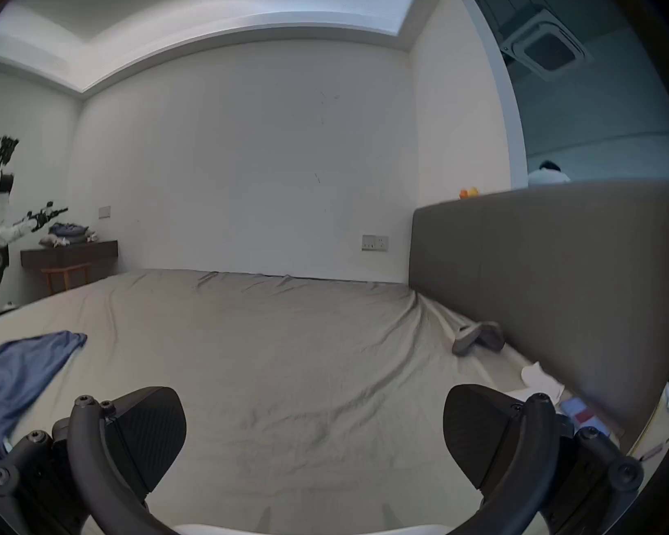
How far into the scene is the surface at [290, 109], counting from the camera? About 1.31 meters.
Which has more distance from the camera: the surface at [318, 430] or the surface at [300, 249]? The surface at [300, 249].
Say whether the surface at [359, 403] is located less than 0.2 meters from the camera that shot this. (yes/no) No.
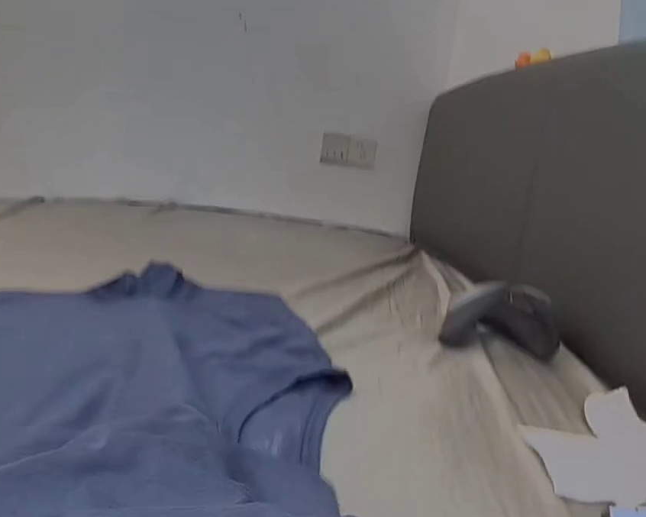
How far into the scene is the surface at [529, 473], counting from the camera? About 0.29 meters.
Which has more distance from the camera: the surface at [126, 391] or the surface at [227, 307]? The surface at [227, 307].
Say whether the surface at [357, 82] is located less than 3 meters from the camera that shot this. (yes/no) Yes.
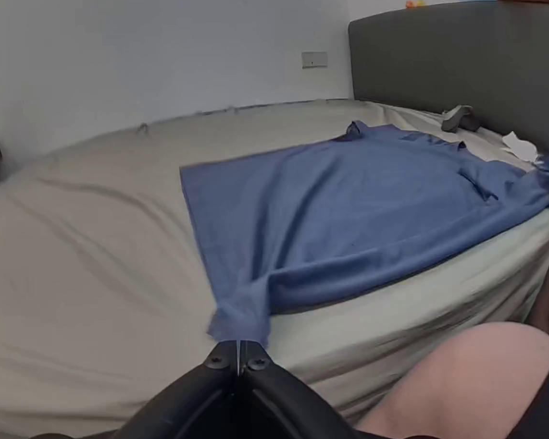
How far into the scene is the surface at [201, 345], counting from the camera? About 0.20 meters.
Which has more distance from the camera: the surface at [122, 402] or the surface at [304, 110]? The surface at [304, 110].
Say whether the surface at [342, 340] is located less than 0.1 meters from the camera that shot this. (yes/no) No.
